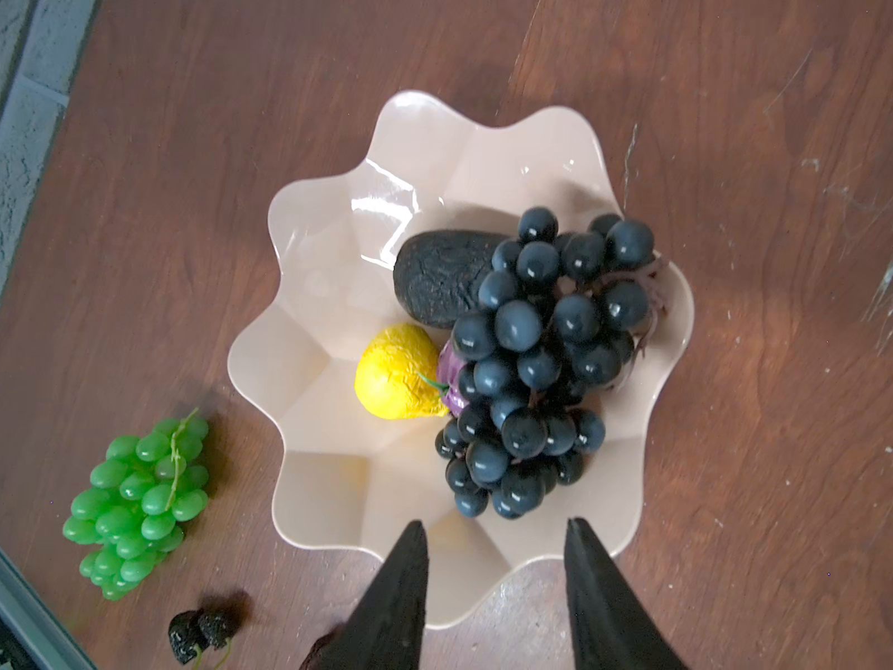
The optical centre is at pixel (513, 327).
Give the position of the lemon in the camera frame (x right, y down, z forward), in millimetres.

(-55, 15, 213)

